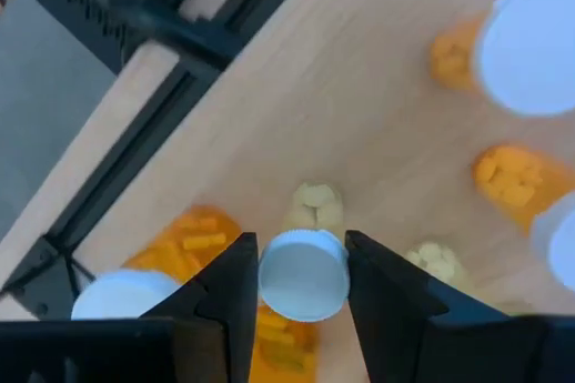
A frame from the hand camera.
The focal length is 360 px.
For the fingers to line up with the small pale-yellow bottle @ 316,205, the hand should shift 0.5 inches right.
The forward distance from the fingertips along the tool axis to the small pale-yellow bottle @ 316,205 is 1.8 inches.
